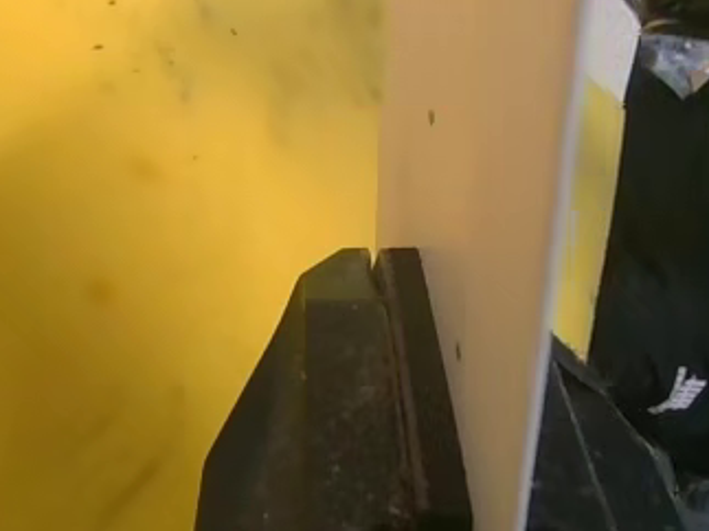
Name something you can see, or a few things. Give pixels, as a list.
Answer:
- matchbox [490,126]

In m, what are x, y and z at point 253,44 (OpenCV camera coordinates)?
(-0.027, -0.059, 0.227)

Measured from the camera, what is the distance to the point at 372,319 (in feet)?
0.252

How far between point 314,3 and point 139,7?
0.074m

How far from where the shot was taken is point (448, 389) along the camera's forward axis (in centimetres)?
6.9

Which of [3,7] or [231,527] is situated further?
[3,7]

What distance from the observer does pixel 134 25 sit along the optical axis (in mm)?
198

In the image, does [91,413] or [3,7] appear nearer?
[91,413]

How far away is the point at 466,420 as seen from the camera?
0.213ft

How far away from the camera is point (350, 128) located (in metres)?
0.239

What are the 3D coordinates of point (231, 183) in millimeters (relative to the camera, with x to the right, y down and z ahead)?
(-28, -19, 194)

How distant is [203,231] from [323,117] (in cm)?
6.6

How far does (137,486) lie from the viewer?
5.51 inches

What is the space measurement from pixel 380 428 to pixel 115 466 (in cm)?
8.5

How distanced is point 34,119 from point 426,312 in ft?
0.377

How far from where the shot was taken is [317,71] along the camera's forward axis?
0.241 metres

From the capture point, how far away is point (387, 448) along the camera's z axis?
0.214 ft

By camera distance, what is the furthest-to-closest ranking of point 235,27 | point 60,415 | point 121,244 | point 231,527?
point 235,27
point 121,244
point 60,415
point 231,527
